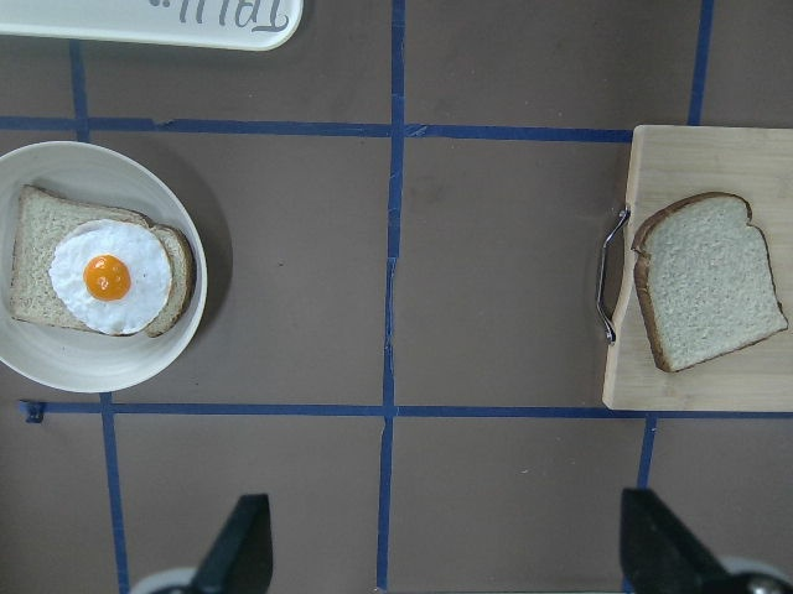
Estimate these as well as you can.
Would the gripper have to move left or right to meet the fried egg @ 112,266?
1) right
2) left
2)

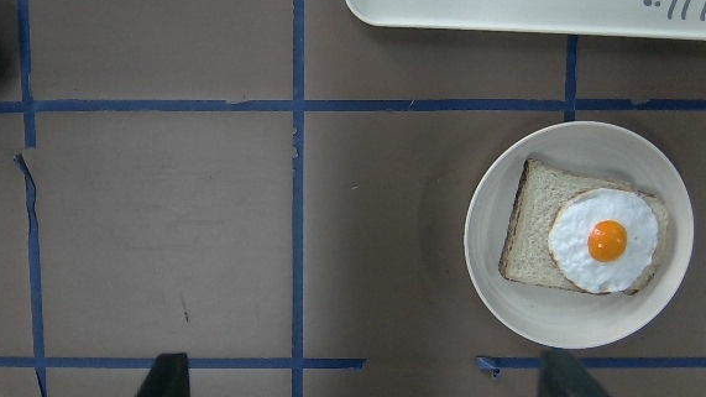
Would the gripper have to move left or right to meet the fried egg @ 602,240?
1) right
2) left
1)

